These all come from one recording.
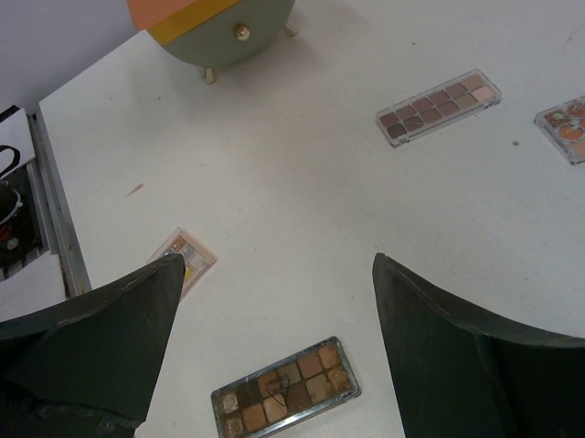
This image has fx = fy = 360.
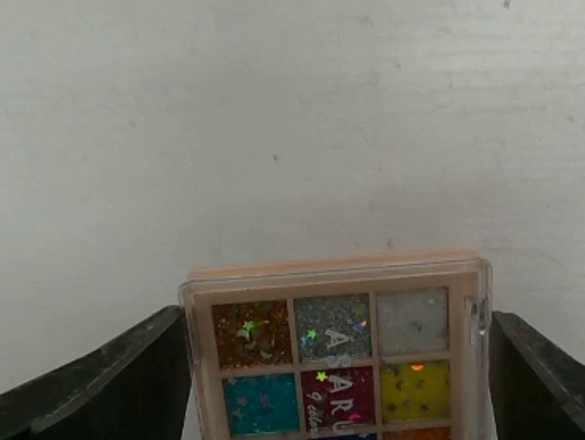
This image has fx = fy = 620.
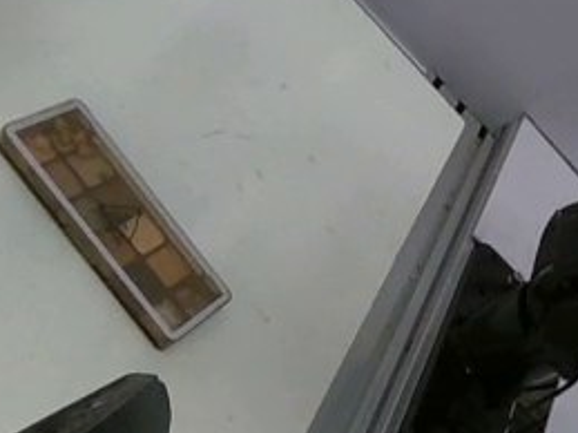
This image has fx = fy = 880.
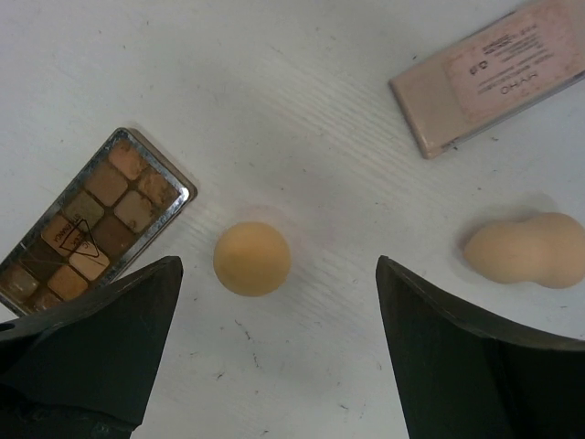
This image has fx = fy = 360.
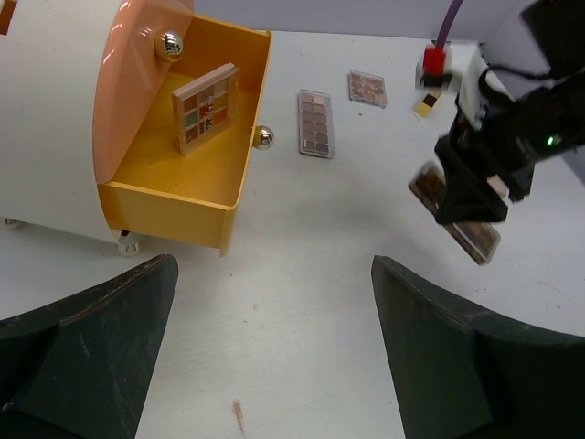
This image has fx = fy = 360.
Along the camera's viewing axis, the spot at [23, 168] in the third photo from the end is 43.7 cm out.
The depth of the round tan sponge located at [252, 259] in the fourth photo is 17.5 cm.
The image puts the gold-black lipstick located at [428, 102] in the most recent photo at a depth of 62.8 cm.
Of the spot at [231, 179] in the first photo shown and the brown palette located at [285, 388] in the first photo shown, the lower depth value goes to the brown palette located at [285, 388] in the first photo shown.
